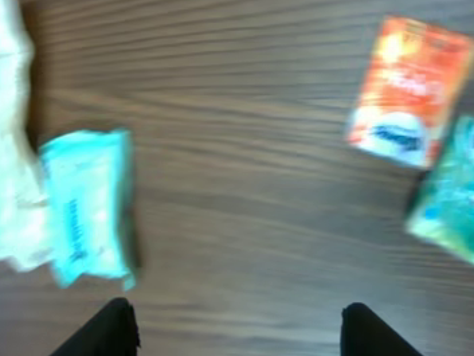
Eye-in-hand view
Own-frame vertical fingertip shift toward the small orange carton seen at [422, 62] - up
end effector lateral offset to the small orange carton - right: 9 centimeters
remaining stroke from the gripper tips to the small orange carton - 17 centimeters
